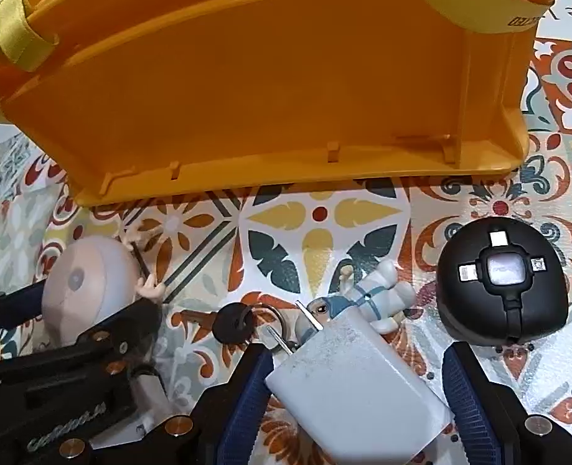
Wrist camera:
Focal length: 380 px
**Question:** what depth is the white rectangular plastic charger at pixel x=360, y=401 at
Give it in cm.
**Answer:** 9.5

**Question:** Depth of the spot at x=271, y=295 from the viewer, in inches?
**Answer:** 7.3

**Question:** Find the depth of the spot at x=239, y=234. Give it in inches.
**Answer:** 8.1

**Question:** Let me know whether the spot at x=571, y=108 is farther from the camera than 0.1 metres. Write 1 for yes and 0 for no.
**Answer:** 1

